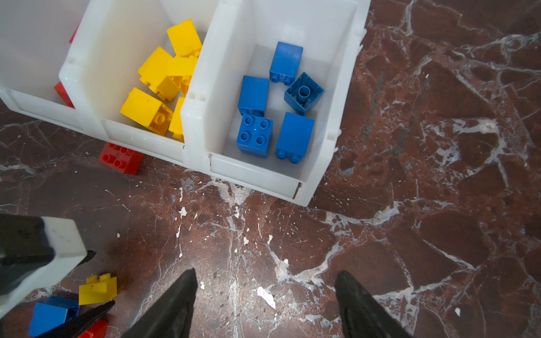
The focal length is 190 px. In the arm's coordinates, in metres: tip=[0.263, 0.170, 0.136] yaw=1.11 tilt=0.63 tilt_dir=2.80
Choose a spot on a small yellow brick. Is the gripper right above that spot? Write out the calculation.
Small yellow brick: pixel (184, 39)
Where the gripper would land: (271, 235)
Offset right in the image ≈ -0.096 m
Offset up in the image ≈ 0.210 m
Image right, in the arm's axes = (cos(yaw), sin(yaw)) = (cos(1.11), sin(1.11)) = (0.445, 0.896)
Image up, in the arm's axes = (-sin(yaw), cos(yaw)) = (-0.896, 0.445)
Move = offset right × image right + offset up × image up = -0.096 × (0.445, 0.896) + 0.210 × (-0.896, 0.445) = (-0.231, 0.007) m
Goal = tip + move = (0.263, 0.170) + (-0.231, 0.007) = (0.032, 0.177) m
Distance to move = √((-0.231)² + 0.007²) = 0.231 m
Lined up (within 0.02 m)? 0.231 ≥ 0.02, so no
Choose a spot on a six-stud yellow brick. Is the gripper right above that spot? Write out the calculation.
Six-stud yellow brick: pixel (143, 108)
Where the gripper would land: (271, 235)
Offset right in the image ≈ -0.139 m
Offset up in the image ≈ 0.132 m
Image right, in the arm's axes = (cos(yaw), sin(yaw)) = (cos(1.11), sin(1.11)) = (0.445, 0.896)
Image up, in the arm's axes = (-sin(yaw), cos(yaw)) = (-0.896, 0.445)
Move = offset right × image right + offset up × image up = -0.139 × (0.445, 0.896) + 0.132 × (-0.896, 0.445) = (-0.180, -0.066) m
Goal = tip + move = (0.263, 0.170) + (-0.180, -0.066) = (0.083, 0.104) m
Distance to move = √((-0.180)² + (-0.066)²) = 0.192 m
Lined up (within 0.02 m)? 0.192 ≥ 0.02, so no
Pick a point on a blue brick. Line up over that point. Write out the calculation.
Blue brick: pixel (297, 126)
Where the gripper would land: (271, 235)
Offset right in the image ≈ 0.029 m
Offset up in the image ≈ 0.109 m
Image right, in the arm's axes = (cos(yaw), sin(yaw)) = (cos(1.11), sin(1.11)) = (0.445, 0.896)
Image up, in the arm's axes = (-sin(yaw), cos(yaw)) = (-0.896, 0.445)
Move = offset right × image right + offset up × image up = 0.029 × (0.445, 0.896) + 0.109 × (-0.896, 0.445) = (-0.085, 0.074) m
Goal = tip + move = (0.263, 0.170) + (-0.085, 0.074) = (0.178, 0.244) m
Distance to move = √((-0.085)² + 0.074²) = 0.113 m
Lined up already (within 0.02 m)? 0.113 ≥ 0.02, so no
